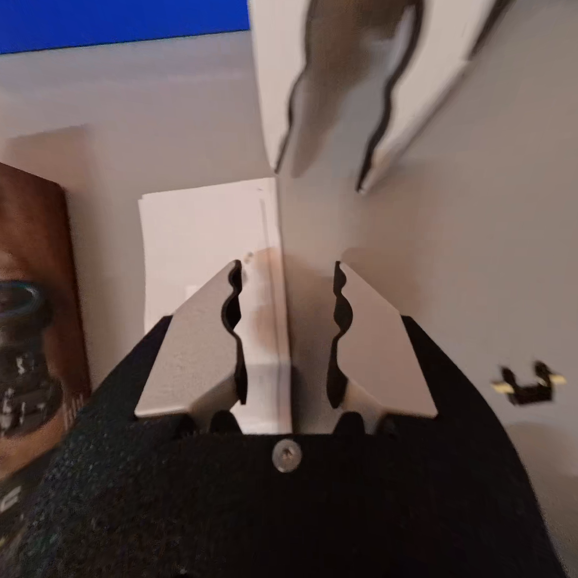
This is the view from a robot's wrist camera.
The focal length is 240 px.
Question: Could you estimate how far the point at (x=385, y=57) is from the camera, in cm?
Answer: About 16.6 cm.

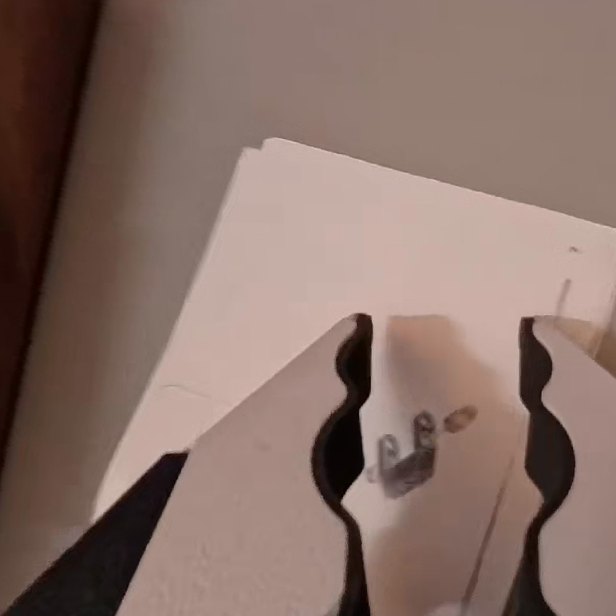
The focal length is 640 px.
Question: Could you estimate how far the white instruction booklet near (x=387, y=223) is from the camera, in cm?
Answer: About 17.3 cm.

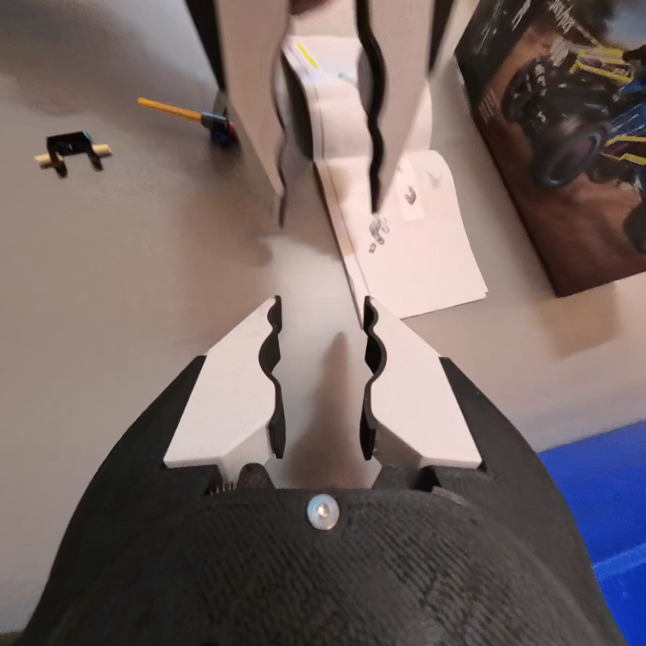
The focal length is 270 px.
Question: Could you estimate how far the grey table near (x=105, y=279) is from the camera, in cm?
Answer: About 16.4 cm.

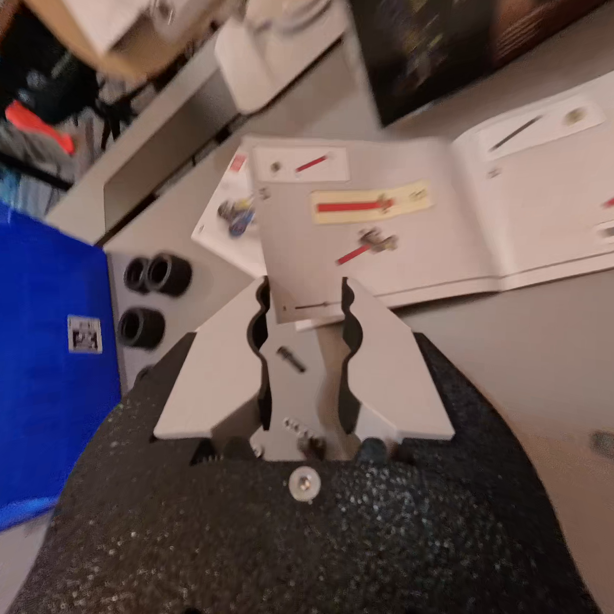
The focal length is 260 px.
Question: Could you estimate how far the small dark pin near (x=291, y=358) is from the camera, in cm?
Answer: About 18.8 cm.

